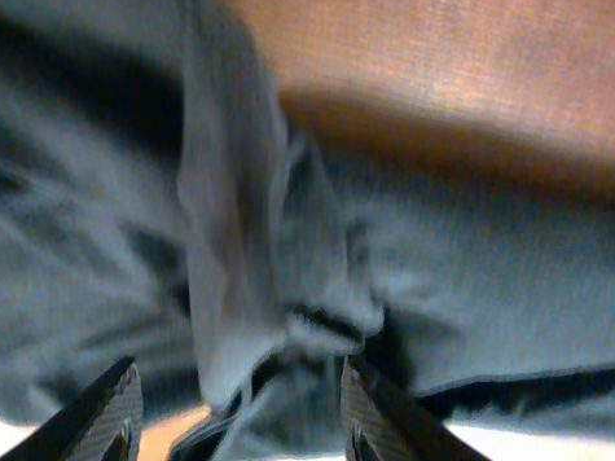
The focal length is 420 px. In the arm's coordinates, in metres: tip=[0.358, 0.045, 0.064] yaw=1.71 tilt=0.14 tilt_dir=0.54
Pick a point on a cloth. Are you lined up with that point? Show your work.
Cloth: pixel (167, 238)
Spot straight below the gripper: (233, 222)
Gap right in the image ≈ -0.025 m
Gap up in the image ≈ -0.011 m
Image right, in the arm's axes = (cos(yaw), sin(yaw)) = (cos(1.71), sin(1.71)) = (-0.139, 0.990)
Image up, in the arm's axes = (-sin(yaw), cos(yaw)) = (-0.990, -0.139)
Move = gap right × image right + gap up × image up = -0.025 × (-0.139, 0.990) + (-0.011) × (-0.990, -0.139) = (0.014, -0.023) m
New position = tip + move = (0.358, 0.045) + (0.014, -0.023) = (0.372, 0.022) m
Distance to move = √(0.014² + (-0.023)²) = 0.027 m
Lined up (within 0.02 m)? 0.027 ≥ 0.02, so no
